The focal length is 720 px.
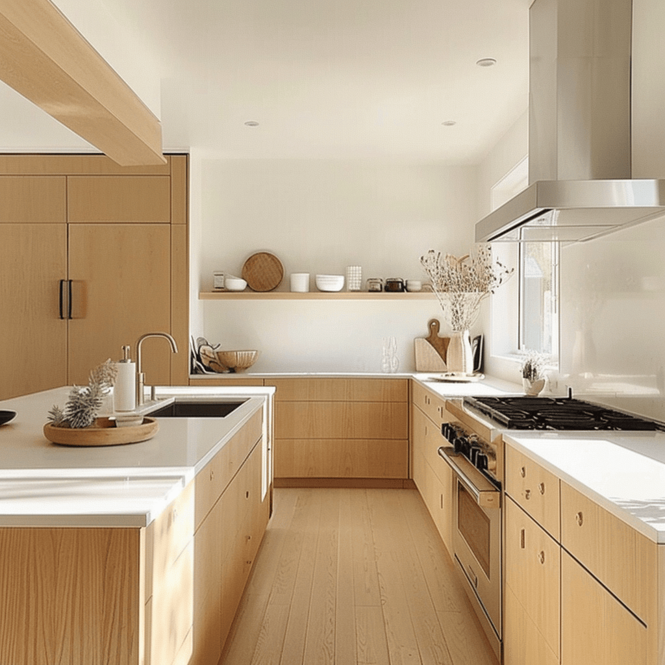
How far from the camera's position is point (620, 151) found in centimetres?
273

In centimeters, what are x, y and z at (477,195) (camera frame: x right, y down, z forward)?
(118, -111, 587)

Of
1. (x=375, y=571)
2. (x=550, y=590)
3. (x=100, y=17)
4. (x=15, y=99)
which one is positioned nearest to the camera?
(x=550, y=590)

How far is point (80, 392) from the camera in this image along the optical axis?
232 cm

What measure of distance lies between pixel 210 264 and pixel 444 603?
3.59 metres

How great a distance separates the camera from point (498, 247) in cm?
535

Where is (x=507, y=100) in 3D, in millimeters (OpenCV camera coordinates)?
(1014, -1342, 4191)

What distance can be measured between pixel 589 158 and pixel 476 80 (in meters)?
1.33

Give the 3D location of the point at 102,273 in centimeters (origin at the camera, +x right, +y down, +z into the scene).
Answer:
(-171, -44, 539)

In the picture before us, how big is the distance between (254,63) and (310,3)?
2.45ft

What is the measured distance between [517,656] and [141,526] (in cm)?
141

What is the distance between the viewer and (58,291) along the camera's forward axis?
5.41 meters

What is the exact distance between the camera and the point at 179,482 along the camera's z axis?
1738 millimetres

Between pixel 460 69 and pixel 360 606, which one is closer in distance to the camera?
pixel 360 606

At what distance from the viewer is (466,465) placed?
2896 mm

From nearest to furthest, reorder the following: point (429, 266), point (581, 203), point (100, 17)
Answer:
1. point (581, 203)
2. point (100, 17)
3. point (429, 266)

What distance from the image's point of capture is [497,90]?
4.02m

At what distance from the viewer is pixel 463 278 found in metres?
5.38

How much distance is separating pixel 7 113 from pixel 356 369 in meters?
3.14

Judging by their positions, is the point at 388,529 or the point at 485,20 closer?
the point at 485,20

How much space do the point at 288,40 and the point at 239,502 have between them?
6.84ft

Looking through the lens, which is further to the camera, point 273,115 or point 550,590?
point 273,115

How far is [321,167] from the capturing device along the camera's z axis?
5.91 m
